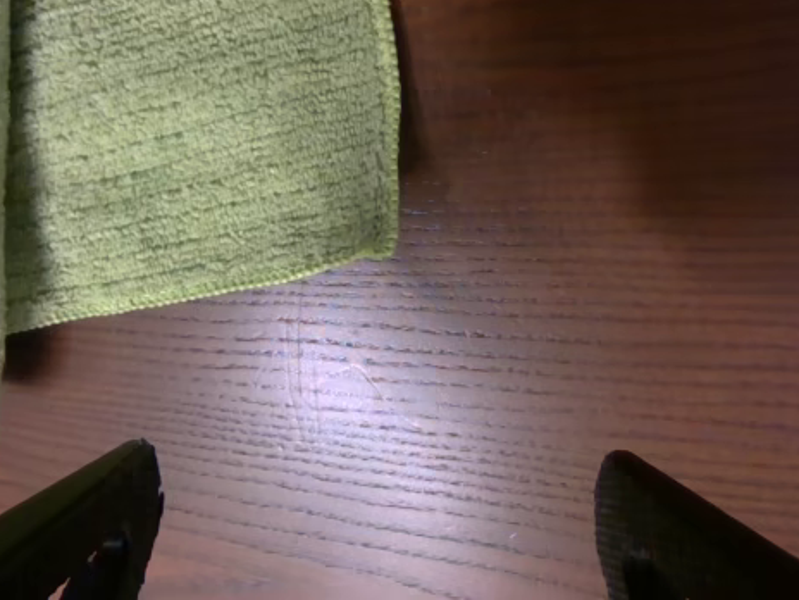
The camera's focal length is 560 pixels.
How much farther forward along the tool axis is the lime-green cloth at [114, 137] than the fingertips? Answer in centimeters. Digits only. 8.6
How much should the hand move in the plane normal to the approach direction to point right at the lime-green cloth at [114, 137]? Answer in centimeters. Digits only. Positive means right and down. [-7.3, -4.5]
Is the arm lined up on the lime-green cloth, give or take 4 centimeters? Nope
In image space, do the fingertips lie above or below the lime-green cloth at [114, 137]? Below
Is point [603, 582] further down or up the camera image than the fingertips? Down
